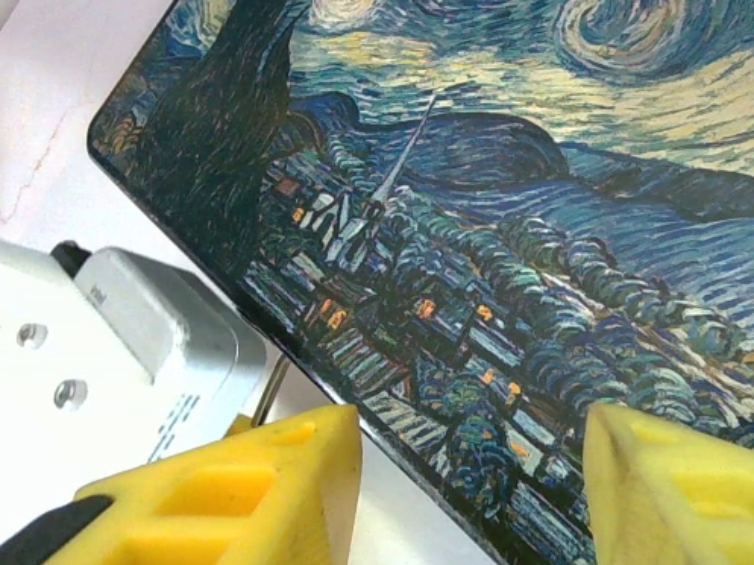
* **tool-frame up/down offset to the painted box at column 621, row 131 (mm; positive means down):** -37
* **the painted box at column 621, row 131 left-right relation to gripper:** right
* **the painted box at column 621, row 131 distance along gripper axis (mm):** 40
